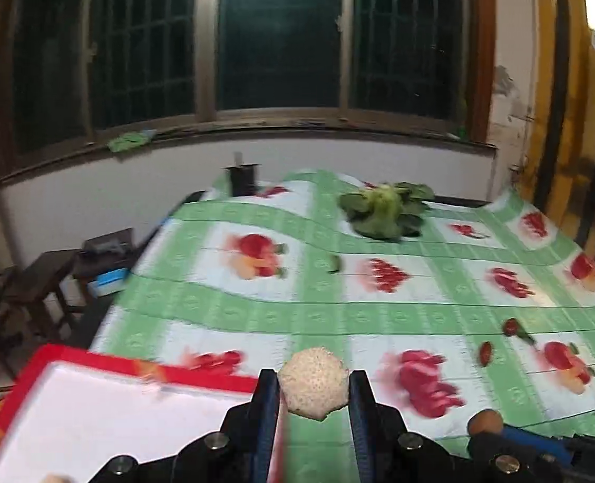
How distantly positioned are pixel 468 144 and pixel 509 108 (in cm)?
33.4

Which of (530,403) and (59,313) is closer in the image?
(530,403)

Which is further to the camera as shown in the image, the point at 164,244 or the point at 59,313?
the point at 59,313

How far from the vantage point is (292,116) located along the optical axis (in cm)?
143.0

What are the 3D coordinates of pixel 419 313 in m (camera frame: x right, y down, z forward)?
(0.148, 0.084, 0.369)

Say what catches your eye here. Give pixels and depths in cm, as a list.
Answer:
- table [317,308]: 38.2 cm
- red-rimmed tray [54,361]: 25.9 cm

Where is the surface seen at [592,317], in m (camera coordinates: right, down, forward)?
(0.466, 0.095, 0.346)

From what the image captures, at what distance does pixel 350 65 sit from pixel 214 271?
1264mm

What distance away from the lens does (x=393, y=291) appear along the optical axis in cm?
41.3

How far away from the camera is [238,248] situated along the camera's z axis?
45.0cm

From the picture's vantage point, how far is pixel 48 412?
0.685ft

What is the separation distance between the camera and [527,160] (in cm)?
134.8

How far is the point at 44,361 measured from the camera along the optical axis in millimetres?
247

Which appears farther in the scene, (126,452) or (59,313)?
(59,313)

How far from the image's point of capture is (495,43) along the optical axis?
1131mm

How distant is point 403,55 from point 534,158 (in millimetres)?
843

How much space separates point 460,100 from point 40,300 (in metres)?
2.012

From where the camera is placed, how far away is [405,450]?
0.064 m
